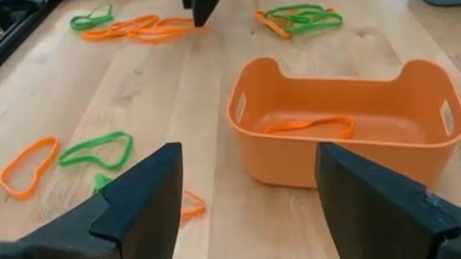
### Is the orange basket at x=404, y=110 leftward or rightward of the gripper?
right

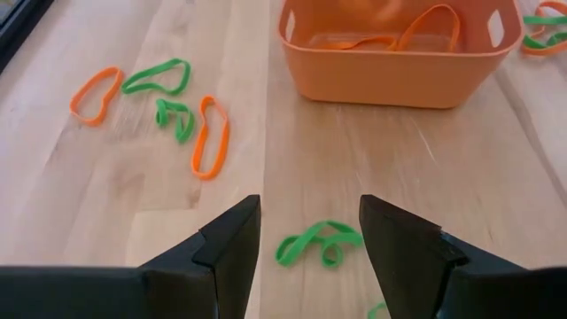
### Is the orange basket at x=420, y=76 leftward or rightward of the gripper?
right

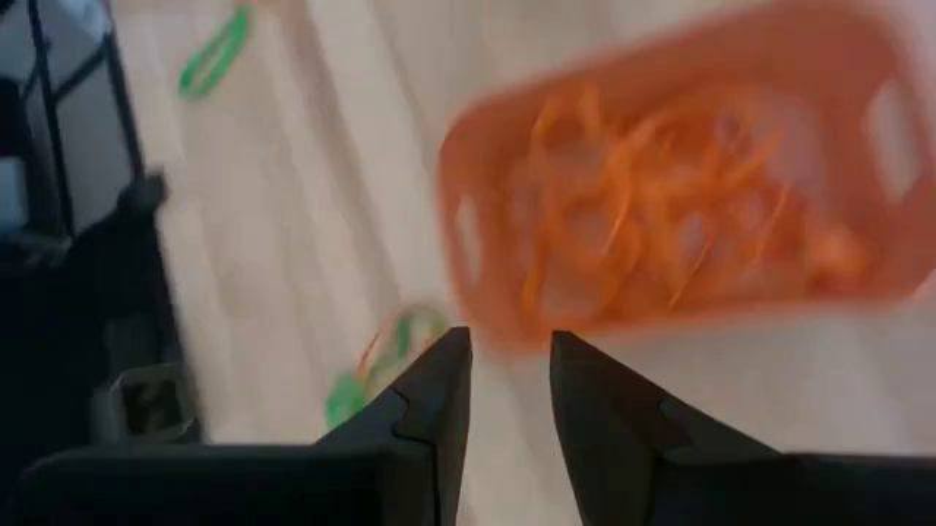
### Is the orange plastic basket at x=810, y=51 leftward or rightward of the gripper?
right

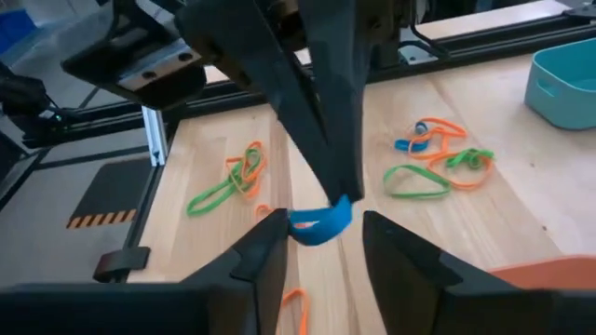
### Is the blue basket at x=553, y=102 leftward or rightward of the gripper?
right

